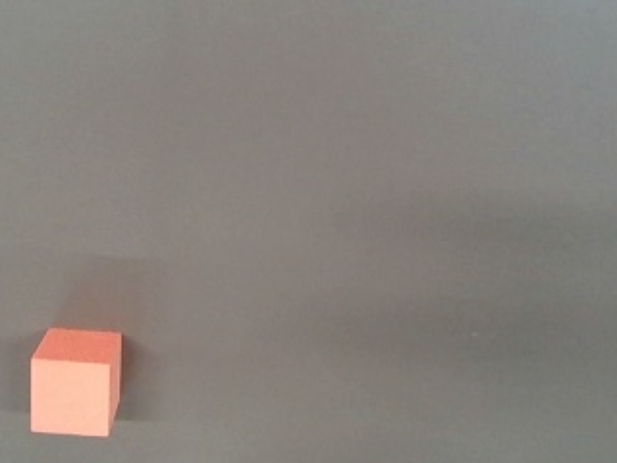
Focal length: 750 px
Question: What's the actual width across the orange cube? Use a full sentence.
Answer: The orange cube is approximately 2.7 inches in width.

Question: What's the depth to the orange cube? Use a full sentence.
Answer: The camera's distance to the orange cube comes out to 22.3 inches.

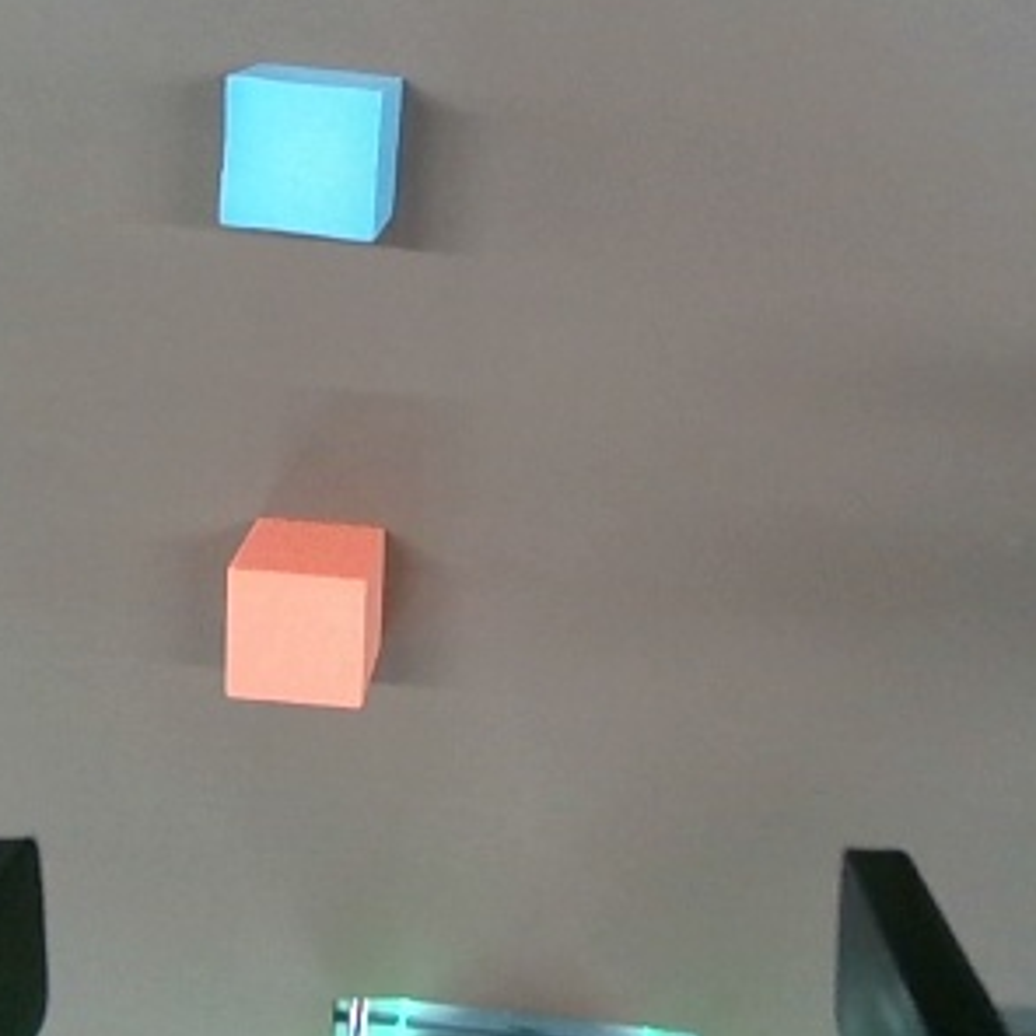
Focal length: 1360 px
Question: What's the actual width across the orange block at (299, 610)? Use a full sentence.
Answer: The orange block at (299, 610) is approximately 2.7 inches in width.

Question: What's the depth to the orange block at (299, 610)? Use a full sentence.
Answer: The camera's distance to the orange block at (299, 610) comes out to 23.0 inches.

